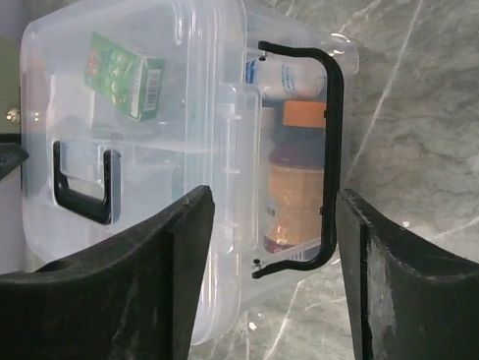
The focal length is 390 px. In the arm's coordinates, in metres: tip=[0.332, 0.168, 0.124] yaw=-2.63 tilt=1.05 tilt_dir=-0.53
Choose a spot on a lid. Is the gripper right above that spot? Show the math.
Lid: pixel (299, 114)
Going straight down, the gripper lands at: (406, 170)
Error right in the image ≈ -0.030 m
Error up in the image ≈ 0.032 m
Image right, in the arm's axes = (cos(yaw), sin(yaw)) = (cos(-2.63), sin(-2.63)) = (-0.872, -0.490)
Image up, in the arm's axes = (-sin(yaw), cos(yaw)) = (0.490, -0.872)
Move = error right × image right + error up × image up = -0.030 × (-0.872, -0.490) + 0.032 × (0.490, -0.872) = (0.042, -0.013) m
New position = tip + move = (0.332, 0.168) + (0.042, -0.013) = (0.374, 0.155) m
Length of the move = √(0.042² + (-0.013)²) = 0.044 m
Lined up (within 0.02 m)? 0.044 ≥ 0.02, so no
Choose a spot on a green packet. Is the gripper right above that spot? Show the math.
Green packet: pixel (126, 76)
Going straight down, the gripper lands at: (406, 170)
Error right in the image ≈ -0.095 m
Error up in the image ≈ 0.051 m
Image right, in the arm's axes = (cos(yaw), sin(yaw)) = (cos(-2.63), sin(-2.63)) = (-0.872, -0.490)
Image up, in the arm's axes = (-sin(yaw), cos(yaw)) = (0.490, -0.872)
Move = error right × image right + error up × image up = -0.095 × (-0.872, -0.490) + 0.051 × (0.490, -0.872) = (0.108, 0.002) m
New position = tip + move = (0.332, 0.168) + (0.108, 0.002) = (0.440, 0.170) m
Length of the move = √(0.108² + 0.002²) = 0.108 m
Lined up (within 0.02 m)? 0.108 ≥ 0.02, so no
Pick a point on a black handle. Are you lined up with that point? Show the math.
Black handle: pixel (101, 212)
Going straight down, the gripper lands at: (406, 170)
Error right in the image ≈ -0.107 m
Error up in the image ≈ -0.020 m
Image right, in the arm's axes = (cos(yaw), sin(yaw)) = (cos(-2.63), sin(-2.63)) = (-0.872, -0.490)
Image up, in the arm's axes = (-sin(yaw), cos(yaw)) = (0.490, -0.872)
Move = error right × image right + error up × image up = -0.107 × (-0.872, -0.490) + (-0.020) × (0.490, -0.872) = (0.084, 0.070) m
New position = tip + move = (0.332, 0.168) + (0.084, 0.070) = (0.416, 0.238) m
Length of the move = √(0.084² + 0.070²) = 0.109 m
Lined up (within 0.02 m)? 0.109 ≥ 0.02, so no
